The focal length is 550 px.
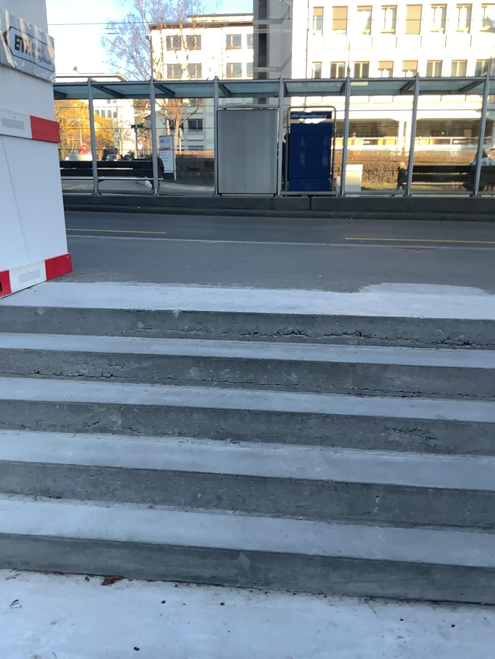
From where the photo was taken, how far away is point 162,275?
3.78 meters

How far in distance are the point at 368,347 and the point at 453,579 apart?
1.14m

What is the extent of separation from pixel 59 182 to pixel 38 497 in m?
2.61

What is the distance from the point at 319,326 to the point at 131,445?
46.5 inches

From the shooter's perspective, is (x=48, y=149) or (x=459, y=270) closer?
(x=48, y=149)

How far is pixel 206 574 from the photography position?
213 cm

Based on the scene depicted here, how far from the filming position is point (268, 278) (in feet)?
12.3

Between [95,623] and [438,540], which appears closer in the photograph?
[95,623]

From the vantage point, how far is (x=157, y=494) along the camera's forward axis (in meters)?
2.35

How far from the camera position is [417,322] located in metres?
2.92

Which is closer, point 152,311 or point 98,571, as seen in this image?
point 98,571

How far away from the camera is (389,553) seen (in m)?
2.08

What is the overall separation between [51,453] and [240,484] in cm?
86

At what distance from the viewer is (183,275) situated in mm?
3791

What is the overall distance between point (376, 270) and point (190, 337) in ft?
5.88

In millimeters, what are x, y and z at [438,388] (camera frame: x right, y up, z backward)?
(928, -322, -2643)

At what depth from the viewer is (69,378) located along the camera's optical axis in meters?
2.83

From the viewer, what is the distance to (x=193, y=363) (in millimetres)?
2855

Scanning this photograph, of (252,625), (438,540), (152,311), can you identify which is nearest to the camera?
(252,625)

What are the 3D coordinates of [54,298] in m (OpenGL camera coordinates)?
(-1.14, 0.14, -3.24)

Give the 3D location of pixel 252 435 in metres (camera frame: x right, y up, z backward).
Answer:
(0.03, -0.52, -2.53)

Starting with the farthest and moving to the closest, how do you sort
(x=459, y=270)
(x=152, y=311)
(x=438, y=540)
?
(x=459, y=270) > (x=152, y=311) > (x=438, y=540)

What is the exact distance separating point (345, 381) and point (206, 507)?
92cm
